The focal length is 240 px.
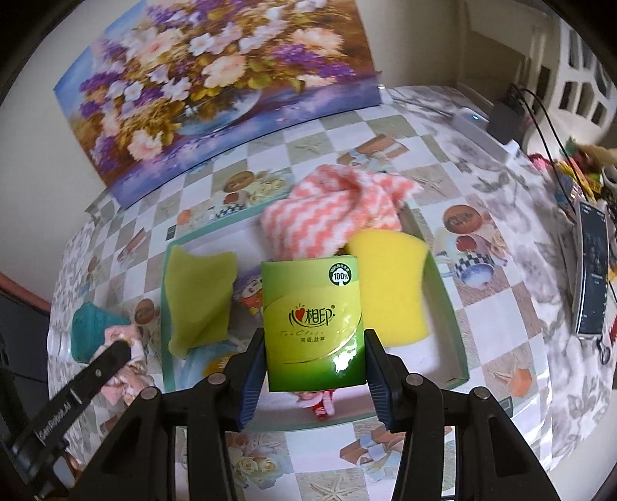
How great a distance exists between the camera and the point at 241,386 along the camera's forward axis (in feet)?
0.238

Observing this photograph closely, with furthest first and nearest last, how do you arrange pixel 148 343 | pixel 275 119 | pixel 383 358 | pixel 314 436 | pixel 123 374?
1. pixel 275 119
2. pixel 148 343
3. pixel 314 436
4. pixel 123 374
5. pixel 383 358

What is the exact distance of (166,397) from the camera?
6.6 centimetres

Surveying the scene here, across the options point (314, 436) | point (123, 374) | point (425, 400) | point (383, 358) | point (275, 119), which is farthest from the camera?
point (275, 119)

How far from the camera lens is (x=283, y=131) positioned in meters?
0.357

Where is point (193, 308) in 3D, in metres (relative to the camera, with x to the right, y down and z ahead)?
(-0.108, 0.033, 0.193)

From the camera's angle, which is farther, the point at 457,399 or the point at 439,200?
the point at 439,200

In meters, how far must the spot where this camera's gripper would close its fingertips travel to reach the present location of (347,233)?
0.078

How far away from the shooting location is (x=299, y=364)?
9.6cm

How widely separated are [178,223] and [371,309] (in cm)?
31.9

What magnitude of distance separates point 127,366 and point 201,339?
0.256ft

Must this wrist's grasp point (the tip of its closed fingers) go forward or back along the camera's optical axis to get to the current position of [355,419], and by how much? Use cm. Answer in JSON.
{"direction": "forward", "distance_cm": 3.3}

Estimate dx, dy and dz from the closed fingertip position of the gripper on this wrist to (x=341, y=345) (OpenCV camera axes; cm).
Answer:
(1.1, -0.4, -3.1)

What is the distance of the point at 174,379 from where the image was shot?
0.216m

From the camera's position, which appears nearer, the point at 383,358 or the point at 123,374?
the point at 383,358

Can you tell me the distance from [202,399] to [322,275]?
0.070m

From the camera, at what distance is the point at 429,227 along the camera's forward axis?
9.25 inches

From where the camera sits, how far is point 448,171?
0.256 m

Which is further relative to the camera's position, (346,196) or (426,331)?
(346,196)

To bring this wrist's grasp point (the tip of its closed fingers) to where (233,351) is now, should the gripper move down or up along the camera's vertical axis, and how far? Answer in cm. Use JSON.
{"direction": "down", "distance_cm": 4.4}

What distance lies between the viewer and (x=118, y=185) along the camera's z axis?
36.2cm

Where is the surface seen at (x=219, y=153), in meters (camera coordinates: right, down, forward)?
(-0.172, -0.219, 0.378)

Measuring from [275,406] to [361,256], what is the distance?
160 millimetres

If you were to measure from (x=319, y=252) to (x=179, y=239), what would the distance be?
0.206 metres

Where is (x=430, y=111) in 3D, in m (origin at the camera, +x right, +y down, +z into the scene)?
(0.209, -0.283, 0.310)

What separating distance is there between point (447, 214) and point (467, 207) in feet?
0.105

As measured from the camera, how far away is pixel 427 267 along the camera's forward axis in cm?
19.9
